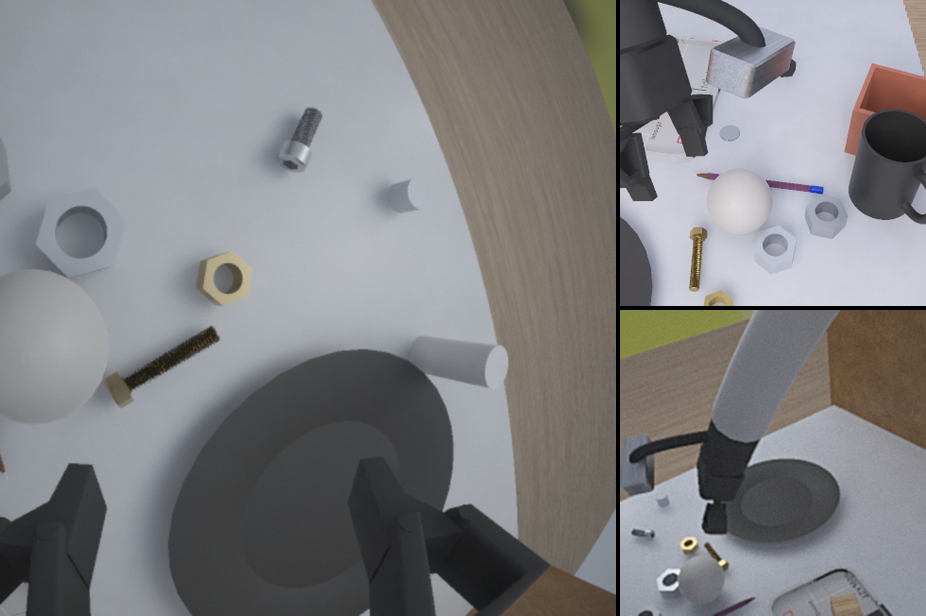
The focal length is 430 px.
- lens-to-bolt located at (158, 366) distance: 8.0in
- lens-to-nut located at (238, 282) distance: 9.0in
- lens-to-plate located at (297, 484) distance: 10.2in
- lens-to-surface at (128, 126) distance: 7.8in
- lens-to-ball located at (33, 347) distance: 4.9in
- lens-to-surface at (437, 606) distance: 14.8in
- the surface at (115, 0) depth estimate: 7.4in
